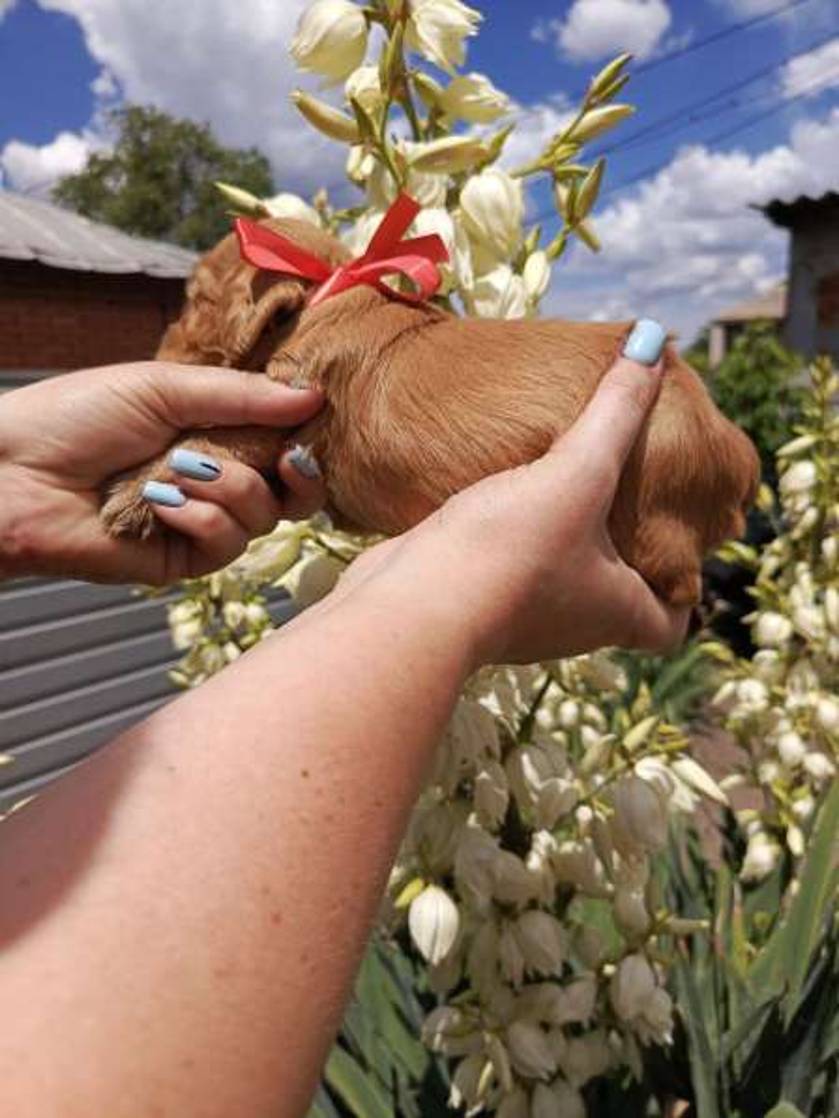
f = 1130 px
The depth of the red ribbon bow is 0.425 metres.
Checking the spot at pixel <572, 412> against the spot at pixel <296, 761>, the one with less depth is the spot at pixel <296, 761>.
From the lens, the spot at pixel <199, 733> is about 0.272 metres away.
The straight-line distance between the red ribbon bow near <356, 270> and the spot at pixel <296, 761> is 0.222 metres.
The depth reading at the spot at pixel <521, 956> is 0.442 metres.
